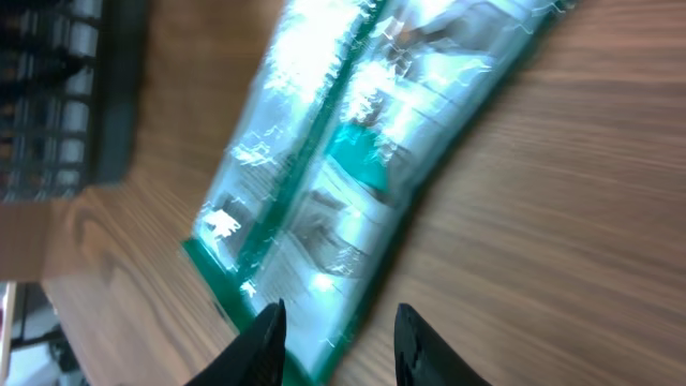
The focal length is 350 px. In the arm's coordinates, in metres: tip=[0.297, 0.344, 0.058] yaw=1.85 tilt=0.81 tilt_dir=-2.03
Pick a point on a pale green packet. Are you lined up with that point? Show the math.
Pale green packet: pixel (370, 94)
Going straight down, the gripper lands at: (439, 284)
Gap right in the picture ≈ -0.024 m
Gap up in the picture ≈ 0.083 m
Picture right, in the arm's axes = (cos(yaw), sin(yaw)) = (cos(1.85), sin(1.85)) = (-0.276, 0.961)
Picture up, in the arm's axes = (-sin(yaw), cos(yaw)) = (-0.961, -0.276)
Move = gap right × picture right + gap up × picture up = -0.024 × (-0.276, 0.961) + 0.083 × (-0.961, -0.276) = (-0.073, -0.046) m
Target = tip + move = (0.297, 0.344) + (-0.073, -0.046) = (0.224, 0.298) m
Length of the move = √((-0.073)² + (-0.046)²) = 0.086 m
Lined up (within 0.02 m)? 0.086 ≥ 0.02, so no
